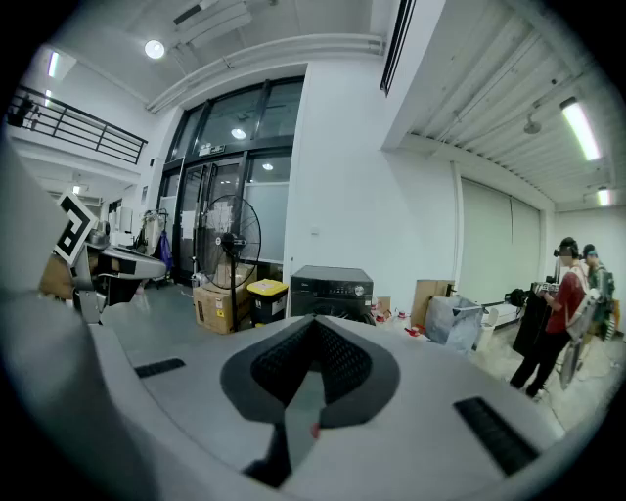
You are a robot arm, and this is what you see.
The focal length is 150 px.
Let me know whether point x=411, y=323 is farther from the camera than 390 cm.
No.
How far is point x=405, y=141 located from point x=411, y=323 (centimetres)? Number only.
239.6
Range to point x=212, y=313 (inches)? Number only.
52.5
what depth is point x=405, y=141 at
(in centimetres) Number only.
152.1
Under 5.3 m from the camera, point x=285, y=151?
Yes.
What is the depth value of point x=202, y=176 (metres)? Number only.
2.332
